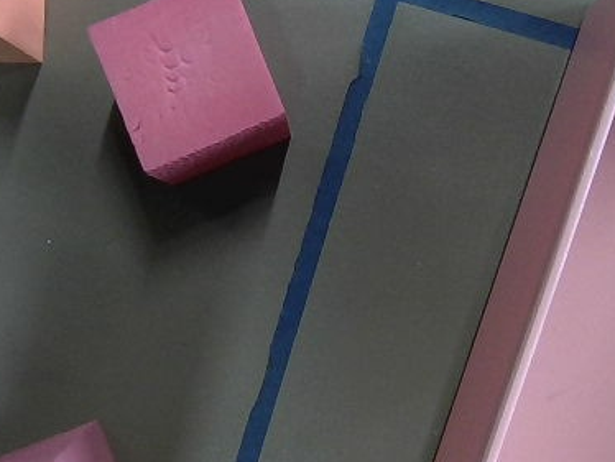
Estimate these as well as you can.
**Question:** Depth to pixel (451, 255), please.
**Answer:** Along the camera's viewing axis, pixel (451, 255) is 13.9 inches out.

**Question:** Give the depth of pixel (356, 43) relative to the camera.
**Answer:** In this image, the depth of pixel (356, 43) is roughly 13.9 inches.

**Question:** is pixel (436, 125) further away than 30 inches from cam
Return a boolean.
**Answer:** False

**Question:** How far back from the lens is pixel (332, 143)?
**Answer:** The distance from the camera to pixel (332, 143) is 14.0 inches.

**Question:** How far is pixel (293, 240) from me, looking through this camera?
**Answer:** Pixel (293, 240) appears at a camera distance of 14.0 inches.

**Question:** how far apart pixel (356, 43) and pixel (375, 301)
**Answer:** The 3D distance between pixel (356, 43) and pixel (375, 301) comes to 4.7 inches.

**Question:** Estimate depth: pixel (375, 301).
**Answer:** The z-distance from the camera to pixel (375, 301) is 13.9 inches.

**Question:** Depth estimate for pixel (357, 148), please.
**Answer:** Pixel (357, 148) has a depth from the camera of 13.9 inches.

